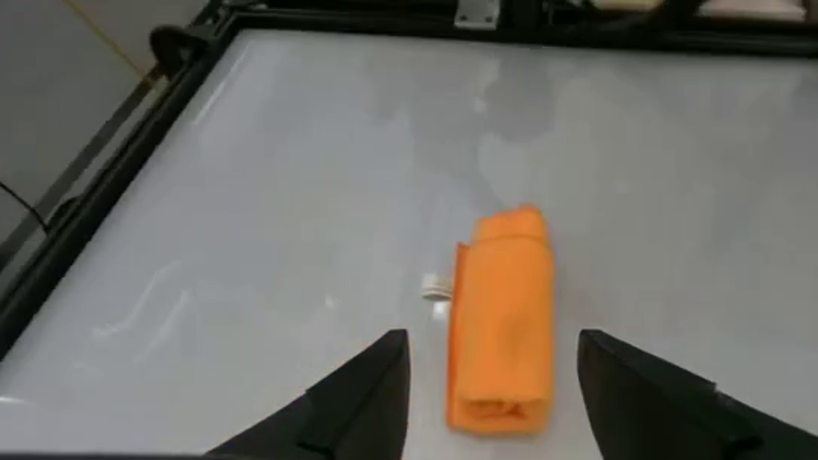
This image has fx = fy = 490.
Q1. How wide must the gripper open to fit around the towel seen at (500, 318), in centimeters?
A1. 7.4cm

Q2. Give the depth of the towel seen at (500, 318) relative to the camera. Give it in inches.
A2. 12.8in

